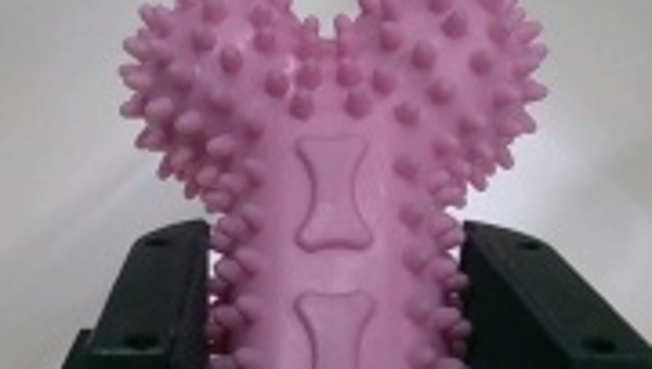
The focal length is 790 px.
Point (x=646, y=103): less than 0.1 m from camera? (yes/no)
No
What's the 3D distance point (x=27, y=208) to the bone at (x=335, y=171)? Tell me briefly.
About 0.180 m.
I'd like the distance from the camera to the bone at (x=335, y=171). Tell me briefly.
About 0.084 m from the camera.
I'm wondering how far point (x=559, y=312) is from point (x=429, y=16). Tell me briefly.
Somewhere around 0.035 m.
If you measured straight from point (x=27, y=280) to point (x=646, y=103) with a ruler, what would you get? Tell me briefly.
My estimate is 0.203 m.
So how far away from us is point (x=552, y=37) in this picture? Tell me briefly.
The camera is 0.269 m from point (x=552, y=37).
